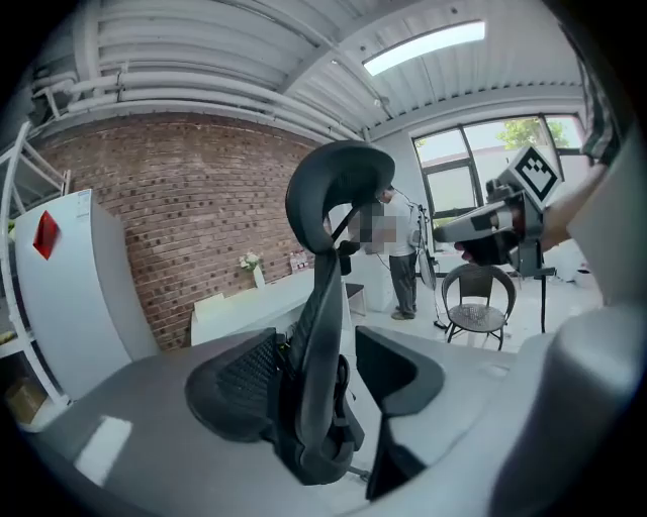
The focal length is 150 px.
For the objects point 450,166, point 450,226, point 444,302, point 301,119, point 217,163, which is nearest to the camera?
point 450,226

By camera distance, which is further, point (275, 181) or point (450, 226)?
point (275, 181)

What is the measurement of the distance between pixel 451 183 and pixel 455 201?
0.344 meters

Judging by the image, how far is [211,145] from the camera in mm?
1056

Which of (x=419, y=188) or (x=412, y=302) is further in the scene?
(x=419, y=188)

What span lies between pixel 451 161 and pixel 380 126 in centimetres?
147.7

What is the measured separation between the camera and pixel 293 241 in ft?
5.622

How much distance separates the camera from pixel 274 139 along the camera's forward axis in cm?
154.8

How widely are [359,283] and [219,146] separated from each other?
2.223 meters

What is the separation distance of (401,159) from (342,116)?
1.327m

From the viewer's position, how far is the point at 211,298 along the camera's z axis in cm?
106.3

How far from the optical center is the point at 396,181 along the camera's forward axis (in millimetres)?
2575

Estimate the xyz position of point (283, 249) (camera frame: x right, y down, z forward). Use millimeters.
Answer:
(-410, -58, 1613)

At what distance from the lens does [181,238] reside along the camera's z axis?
3.054 ft

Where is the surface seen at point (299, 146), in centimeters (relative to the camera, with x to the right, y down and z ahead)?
(-30.2, -148.9, 183.0)

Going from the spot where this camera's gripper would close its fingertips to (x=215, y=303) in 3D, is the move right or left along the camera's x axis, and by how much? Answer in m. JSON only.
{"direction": "left", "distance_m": 0.831}

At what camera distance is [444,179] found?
7.245 ft

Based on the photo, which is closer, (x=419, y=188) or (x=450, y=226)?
(x=450, y=226)

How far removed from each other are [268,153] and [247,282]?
1.411 m

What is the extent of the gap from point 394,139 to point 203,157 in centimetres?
310.7

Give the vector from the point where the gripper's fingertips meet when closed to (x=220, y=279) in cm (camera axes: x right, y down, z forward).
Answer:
(-85.7, 14.8, 103.6)

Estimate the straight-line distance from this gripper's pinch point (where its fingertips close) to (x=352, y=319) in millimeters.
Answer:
1906

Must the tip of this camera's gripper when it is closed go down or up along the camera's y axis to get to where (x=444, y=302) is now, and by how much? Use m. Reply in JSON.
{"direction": "down", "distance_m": 0.300}

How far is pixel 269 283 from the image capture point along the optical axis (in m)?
1.442

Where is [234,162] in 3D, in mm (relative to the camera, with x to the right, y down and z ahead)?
(-847, -904, 1225)

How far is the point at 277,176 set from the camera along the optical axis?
1.579 meters

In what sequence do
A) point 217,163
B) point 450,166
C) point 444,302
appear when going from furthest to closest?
point 450,166 → point 217,163 → point 444,302
